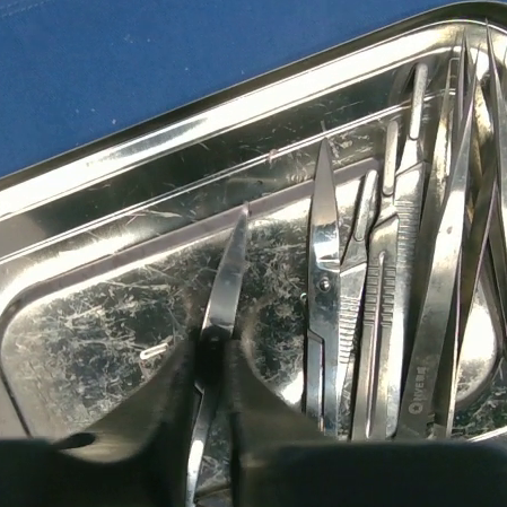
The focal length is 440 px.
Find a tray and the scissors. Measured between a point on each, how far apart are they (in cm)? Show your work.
Tray: pixel (32, 297), depth ≈ 15.1 cm
Scissors: pixel (335, 288), depth ≈ 14.6 cm
Gap in the image plane ≈ 10.3 cm
Depth gap = 15.1 - 14.6 = 0.5 cm
Straight-line distance = √(gap in the image plane² + depth gap²) = √(10.3² + 0.5²) = 10.3 cm
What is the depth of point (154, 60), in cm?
13.8
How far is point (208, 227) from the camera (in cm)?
14.6
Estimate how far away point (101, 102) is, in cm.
14.0
